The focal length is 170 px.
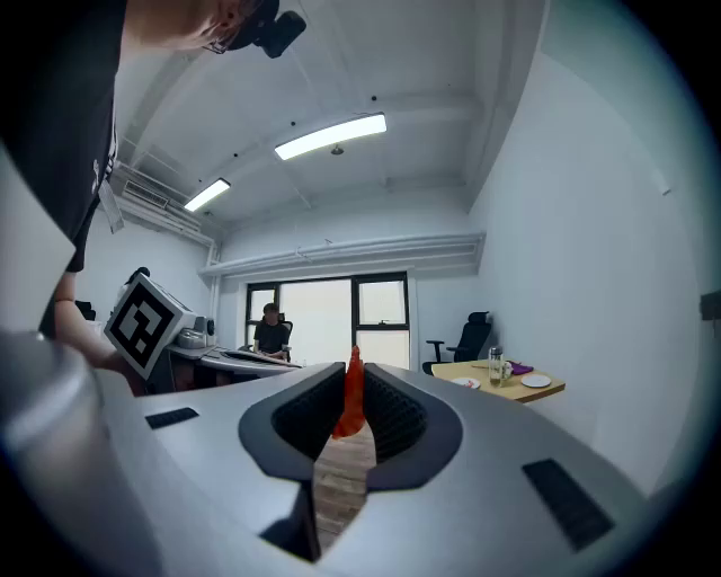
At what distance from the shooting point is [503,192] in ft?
4.193

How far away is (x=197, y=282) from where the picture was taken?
3.123 meters

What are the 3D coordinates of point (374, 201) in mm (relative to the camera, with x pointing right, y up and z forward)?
(332, 1360, 2709)

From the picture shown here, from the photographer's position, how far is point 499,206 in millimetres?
1401

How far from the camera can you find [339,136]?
1435 mm

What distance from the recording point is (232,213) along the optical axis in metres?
3.222

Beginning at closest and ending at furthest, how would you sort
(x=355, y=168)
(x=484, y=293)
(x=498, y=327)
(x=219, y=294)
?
1. (x=498, y=327)
2. (x=484, y=293)
3. (x=355, y=168)
4. (x=219, y=294)

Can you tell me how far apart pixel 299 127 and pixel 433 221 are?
227.9 cm

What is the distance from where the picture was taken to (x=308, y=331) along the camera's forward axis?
3.099 metres

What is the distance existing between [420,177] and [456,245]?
1368mm

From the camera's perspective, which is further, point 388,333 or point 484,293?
point 388,333

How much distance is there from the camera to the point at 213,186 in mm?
1831

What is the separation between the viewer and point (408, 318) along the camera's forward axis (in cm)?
265.1

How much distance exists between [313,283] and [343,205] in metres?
1.554

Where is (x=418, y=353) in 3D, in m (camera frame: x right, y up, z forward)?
(0.919, -1.040, 2.267)

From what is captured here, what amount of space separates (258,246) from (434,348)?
3725 millimetres

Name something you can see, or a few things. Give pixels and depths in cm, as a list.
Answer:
- orange-red shrimp (353,398): 9.5 cm

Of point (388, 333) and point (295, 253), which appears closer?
point (295, 253)
